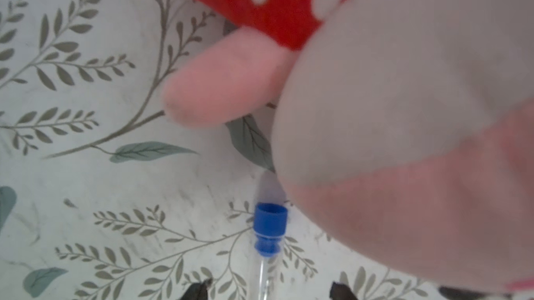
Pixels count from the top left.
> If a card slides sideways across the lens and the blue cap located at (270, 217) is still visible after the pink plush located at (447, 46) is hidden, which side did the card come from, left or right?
right
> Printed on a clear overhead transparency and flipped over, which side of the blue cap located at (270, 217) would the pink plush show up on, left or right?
left
